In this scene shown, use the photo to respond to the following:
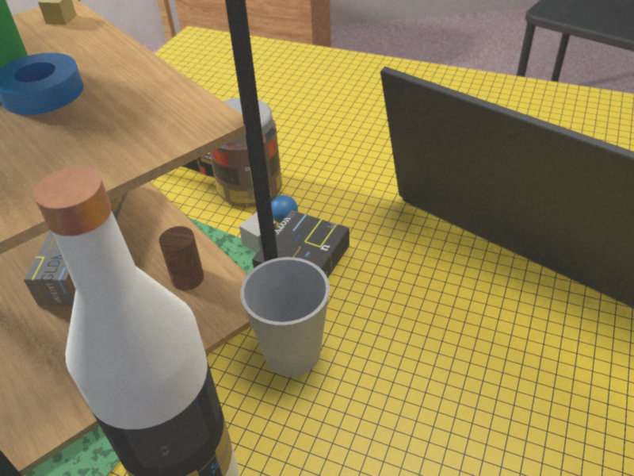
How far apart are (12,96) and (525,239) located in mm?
481

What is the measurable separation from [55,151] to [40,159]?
0.041ft

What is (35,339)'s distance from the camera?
0.583m

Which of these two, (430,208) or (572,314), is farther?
(430,208)

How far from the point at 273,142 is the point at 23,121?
0.277 m

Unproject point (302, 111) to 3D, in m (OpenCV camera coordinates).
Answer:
(-0.021, -0.179, 0.867)

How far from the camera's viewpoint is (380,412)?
20.60 inches

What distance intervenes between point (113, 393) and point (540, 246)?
44.1 centimetres

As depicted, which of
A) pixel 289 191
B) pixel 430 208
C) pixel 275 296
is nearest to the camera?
pixel 275 296

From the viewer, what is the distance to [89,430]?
0.519 meters

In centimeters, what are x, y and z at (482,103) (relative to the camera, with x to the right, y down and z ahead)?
(13.9, -11.3, 51.3)

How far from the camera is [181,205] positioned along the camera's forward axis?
0.730 metres

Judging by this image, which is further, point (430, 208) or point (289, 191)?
point (289, 191)

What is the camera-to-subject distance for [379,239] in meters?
0.675

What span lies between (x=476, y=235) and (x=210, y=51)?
1.882 ft

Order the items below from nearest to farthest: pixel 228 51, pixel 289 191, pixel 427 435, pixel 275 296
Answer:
pixel 427 435 < pixel 275 296 < pixel 289 191 < pixel 228 51

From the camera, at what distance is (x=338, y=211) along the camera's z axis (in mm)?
711

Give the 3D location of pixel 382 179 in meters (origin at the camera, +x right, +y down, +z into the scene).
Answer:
(0.080, -0.071, 0.749)

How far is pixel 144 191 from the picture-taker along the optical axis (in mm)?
737

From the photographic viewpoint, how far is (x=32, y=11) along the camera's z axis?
0.619 metres

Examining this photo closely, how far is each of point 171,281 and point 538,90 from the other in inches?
23.22

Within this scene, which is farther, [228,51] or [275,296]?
[228,51]

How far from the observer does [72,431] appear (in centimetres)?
51.1
